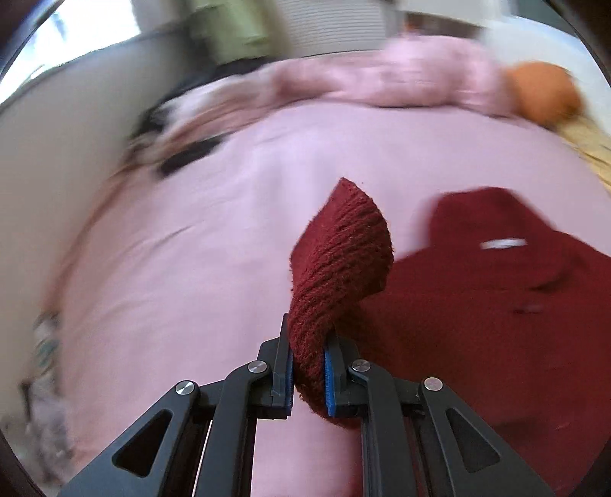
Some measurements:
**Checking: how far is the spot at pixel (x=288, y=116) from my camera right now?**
The depth is 63.9 centimeters.

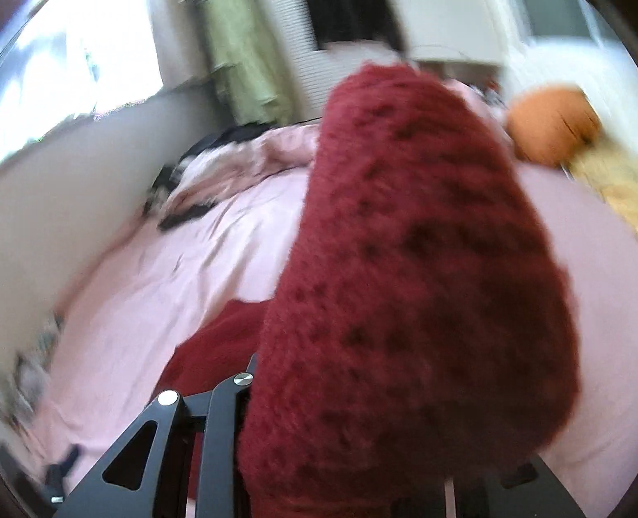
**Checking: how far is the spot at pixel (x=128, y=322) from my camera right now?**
The depth is 40.4 centimeters.

